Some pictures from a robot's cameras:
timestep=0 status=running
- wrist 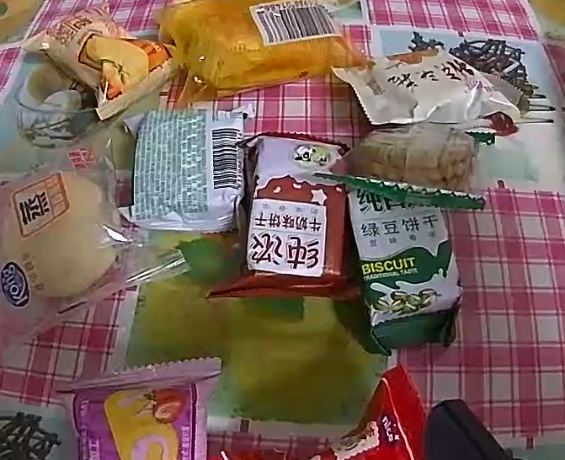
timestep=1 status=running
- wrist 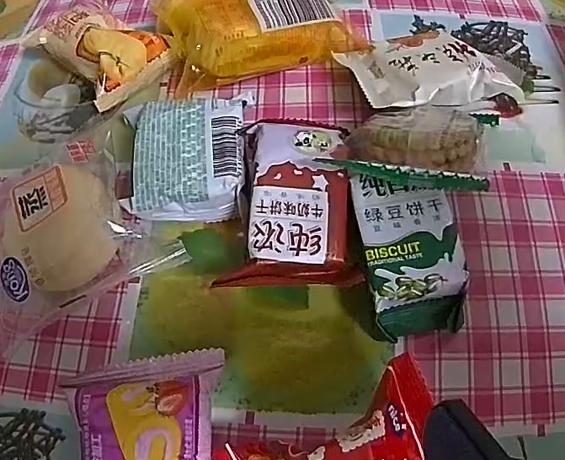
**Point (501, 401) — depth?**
about 19.0 cm

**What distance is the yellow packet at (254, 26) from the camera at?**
about 24.4 cm

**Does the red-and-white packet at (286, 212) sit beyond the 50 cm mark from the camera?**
nope

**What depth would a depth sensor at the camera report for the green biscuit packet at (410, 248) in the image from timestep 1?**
about 19.9 cm

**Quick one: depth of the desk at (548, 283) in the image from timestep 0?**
about 22.3 cm

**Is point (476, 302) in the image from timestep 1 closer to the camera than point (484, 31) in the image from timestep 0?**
yep

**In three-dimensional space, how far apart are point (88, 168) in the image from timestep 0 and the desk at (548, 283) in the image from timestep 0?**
about 22.1 cm

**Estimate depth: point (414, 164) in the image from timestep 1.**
about 19.4 cm

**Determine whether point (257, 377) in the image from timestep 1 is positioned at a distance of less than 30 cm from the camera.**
yep

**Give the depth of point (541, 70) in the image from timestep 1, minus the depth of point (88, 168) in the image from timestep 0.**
5.8 cm

